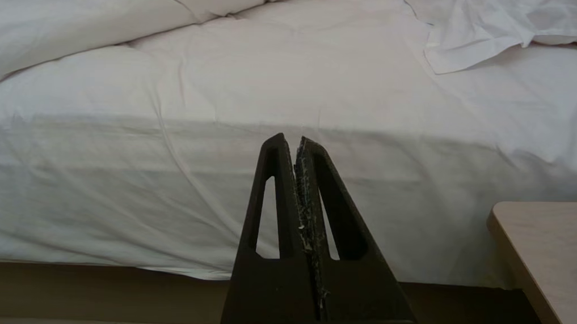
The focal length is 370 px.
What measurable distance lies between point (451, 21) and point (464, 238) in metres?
0.265

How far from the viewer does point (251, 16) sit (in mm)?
616

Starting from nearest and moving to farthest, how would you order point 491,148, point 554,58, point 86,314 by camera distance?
1. point 491,148
2. point 554,58
3. point 86,314

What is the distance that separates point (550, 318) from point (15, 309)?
33.26 inches

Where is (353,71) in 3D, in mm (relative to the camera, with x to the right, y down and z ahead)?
(76, -106, 438)

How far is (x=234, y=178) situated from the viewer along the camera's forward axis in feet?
1.347

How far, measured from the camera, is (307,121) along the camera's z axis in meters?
0.388

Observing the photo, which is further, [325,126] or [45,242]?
[45,242]

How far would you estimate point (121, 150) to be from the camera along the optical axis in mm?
410

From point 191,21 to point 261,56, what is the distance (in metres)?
0.169

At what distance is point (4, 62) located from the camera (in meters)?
0.421

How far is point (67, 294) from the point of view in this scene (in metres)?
0.639

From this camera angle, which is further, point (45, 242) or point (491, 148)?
point (45, 242)

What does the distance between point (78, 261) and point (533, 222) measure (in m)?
0.551

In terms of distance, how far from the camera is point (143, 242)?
0.471 meters

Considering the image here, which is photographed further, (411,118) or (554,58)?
(554,58)

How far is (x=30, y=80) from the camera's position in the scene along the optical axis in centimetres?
42.9

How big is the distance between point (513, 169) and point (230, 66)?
0.338 m

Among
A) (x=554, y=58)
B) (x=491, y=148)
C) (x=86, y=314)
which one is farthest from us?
(x=86, y=314)

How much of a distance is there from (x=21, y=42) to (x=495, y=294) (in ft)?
2.312

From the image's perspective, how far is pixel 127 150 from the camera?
0.410 meters

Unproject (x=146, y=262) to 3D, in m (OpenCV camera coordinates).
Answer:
(-0.193, 0.137, 0.490)

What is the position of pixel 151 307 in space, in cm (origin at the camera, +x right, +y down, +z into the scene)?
(-24.4, 25.9, 64.1)
